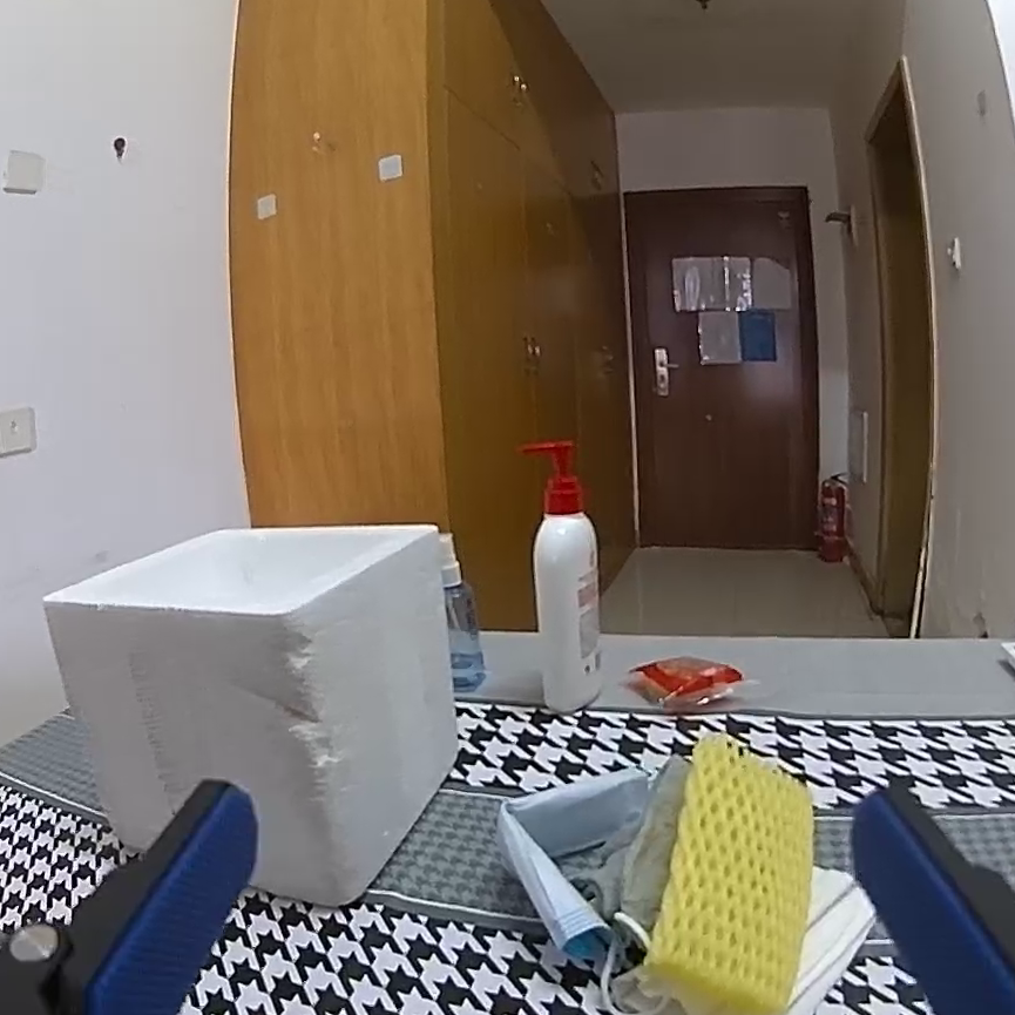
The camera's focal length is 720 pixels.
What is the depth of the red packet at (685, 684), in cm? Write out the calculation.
Physical size ≈ 8.8 cm
Opposite edges: (630, 684), (741, 684)
Apparent size = 741 - 630 = 111 px
Depth = focal length * physical size / apparent size = 720 * 8.8 / 111 = 57.1 cm
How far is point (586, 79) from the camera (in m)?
2.854
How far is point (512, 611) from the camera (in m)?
2.098
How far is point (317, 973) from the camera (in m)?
0.283
